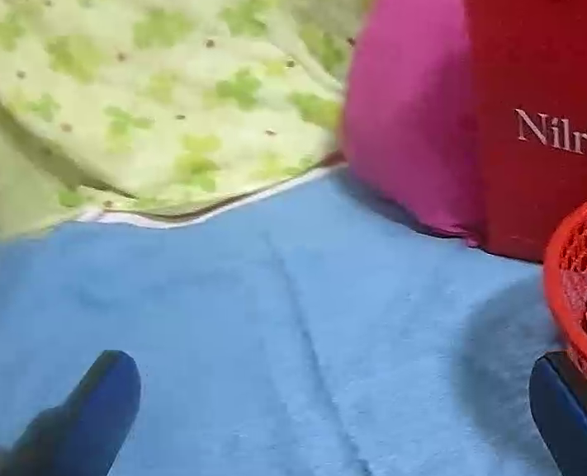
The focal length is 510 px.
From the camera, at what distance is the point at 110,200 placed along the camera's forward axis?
0.890 metres

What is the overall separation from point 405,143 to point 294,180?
13.85 inches

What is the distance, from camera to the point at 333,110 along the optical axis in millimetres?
1017

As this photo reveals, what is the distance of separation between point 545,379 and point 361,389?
1.177ft

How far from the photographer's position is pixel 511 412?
0.371 metres

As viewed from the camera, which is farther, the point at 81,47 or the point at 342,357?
the point at 81,47

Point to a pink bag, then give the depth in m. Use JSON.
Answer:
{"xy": [407, 113], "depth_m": 0.592}

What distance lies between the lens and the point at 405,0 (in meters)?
0.640

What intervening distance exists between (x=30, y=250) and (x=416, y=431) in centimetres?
68.2

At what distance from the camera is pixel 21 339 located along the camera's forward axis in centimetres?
67.1

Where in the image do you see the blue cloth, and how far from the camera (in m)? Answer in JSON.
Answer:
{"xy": [291, 352], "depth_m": 0.517}

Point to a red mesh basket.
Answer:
[580,253]

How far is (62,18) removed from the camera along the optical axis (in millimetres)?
951

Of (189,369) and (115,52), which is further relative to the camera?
(115,52)

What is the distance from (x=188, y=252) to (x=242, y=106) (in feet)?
1.294

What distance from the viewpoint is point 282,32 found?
1027 mm

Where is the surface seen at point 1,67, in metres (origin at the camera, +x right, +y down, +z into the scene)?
(-0.646, -0.361, 0.924)

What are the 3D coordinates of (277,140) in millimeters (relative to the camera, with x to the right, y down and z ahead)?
(-32, -194, 998)

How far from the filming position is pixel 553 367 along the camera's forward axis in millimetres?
98
